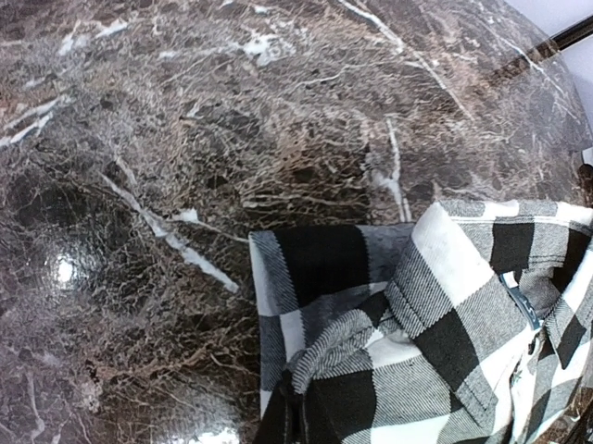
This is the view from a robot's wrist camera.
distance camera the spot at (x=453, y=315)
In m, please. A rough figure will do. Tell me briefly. That's 0.10 m.
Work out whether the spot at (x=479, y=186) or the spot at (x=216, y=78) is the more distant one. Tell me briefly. The spot at (x=479, y=186) sits farther back.
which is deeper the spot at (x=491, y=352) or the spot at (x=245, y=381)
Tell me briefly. Probably the spot at (x=245, y=381).
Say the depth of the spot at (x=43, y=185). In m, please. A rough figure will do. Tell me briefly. The depth is 0.12 m.
